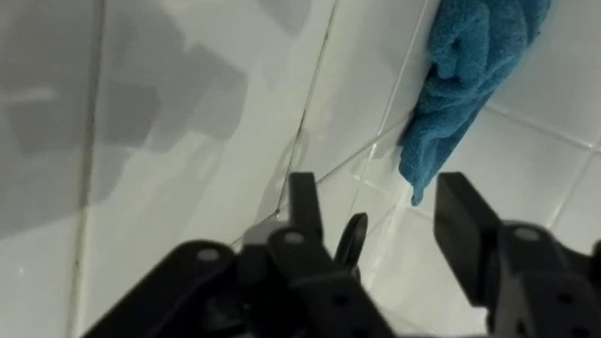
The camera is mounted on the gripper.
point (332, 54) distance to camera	22.1 cm.
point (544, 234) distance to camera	13.1 cm.
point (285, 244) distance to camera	12.4 cm.
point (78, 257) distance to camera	13.9 cm.
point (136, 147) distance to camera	14.0 cm.
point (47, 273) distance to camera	13.2 cm.
